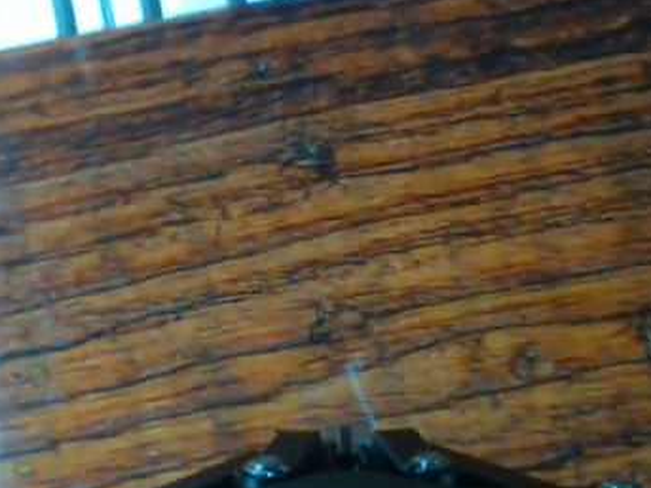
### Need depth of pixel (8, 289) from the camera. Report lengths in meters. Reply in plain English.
Pixel (8, 289) sits 0.40 m from the camera.

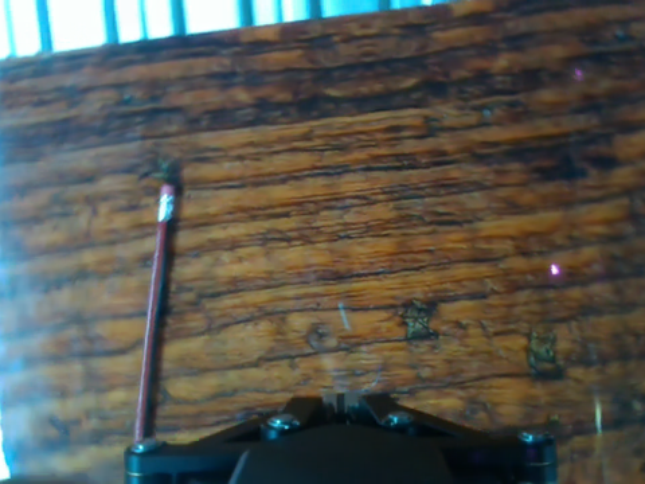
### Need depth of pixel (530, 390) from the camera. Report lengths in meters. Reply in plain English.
Pixel (530, 390) sits 0.36 m from the camera.

